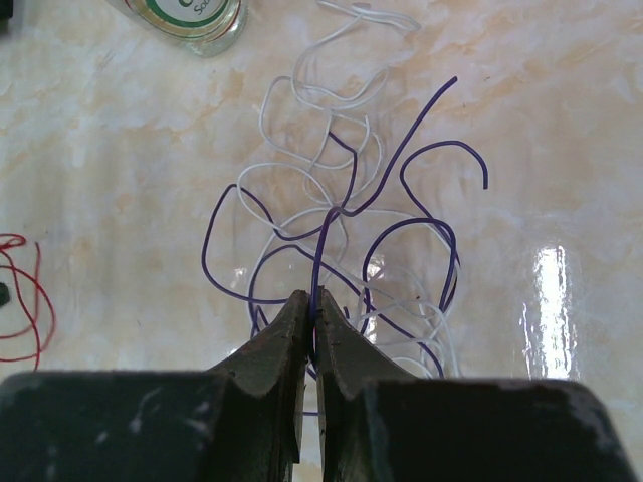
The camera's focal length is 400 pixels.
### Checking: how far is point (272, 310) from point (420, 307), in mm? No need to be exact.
85 millimetres

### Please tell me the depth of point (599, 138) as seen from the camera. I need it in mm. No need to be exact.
184 millimetres

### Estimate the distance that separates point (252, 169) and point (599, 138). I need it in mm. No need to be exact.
183 millimetres

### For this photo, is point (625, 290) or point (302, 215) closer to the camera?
point (625, 290)

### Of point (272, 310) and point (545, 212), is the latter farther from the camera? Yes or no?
no

